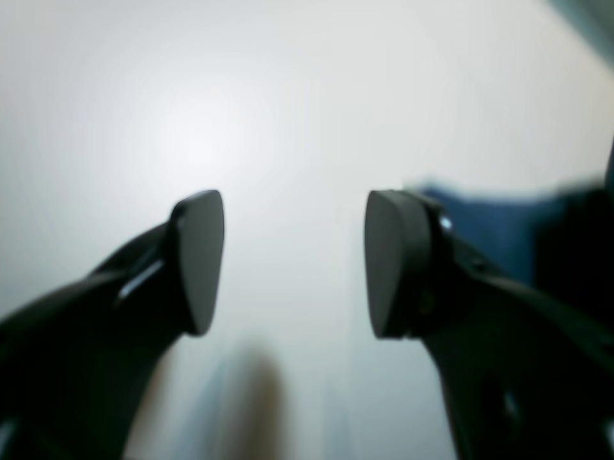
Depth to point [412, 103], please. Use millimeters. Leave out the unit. 258
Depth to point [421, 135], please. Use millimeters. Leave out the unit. 251
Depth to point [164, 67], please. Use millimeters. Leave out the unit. 171
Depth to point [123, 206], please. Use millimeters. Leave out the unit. 140
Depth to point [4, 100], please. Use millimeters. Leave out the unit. 132
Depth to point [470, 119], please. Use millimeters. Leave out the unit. 289
